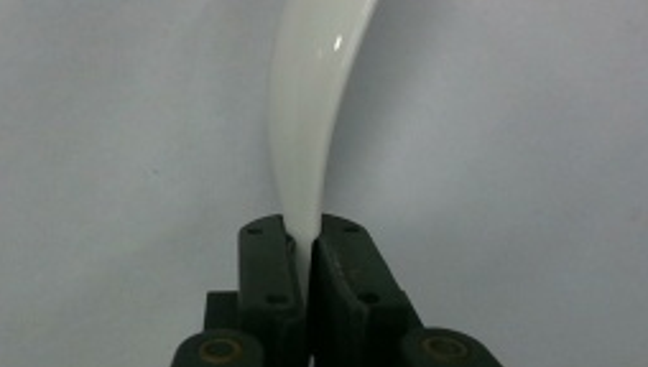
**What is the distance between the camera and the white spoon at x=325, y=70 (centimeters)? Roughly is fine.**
11cm

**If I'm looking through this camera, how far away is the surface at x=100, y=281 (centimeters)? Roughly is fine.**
11cm

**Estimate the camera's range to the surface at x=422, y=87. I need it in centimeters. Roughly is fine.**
12cm

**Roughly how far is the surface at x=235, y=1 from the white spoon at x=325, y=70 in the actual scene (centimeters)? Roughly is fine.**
3cm

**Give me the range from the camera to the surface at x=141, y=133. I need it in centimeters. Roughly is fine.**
12cm

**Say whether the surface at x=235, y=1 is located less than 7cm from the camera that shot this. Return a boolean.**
false

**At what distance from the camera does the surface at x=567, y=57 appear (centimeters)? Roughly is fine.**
13cm

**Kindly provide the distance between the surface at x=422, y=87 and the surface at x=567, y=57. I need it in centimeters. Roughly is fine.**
3cm

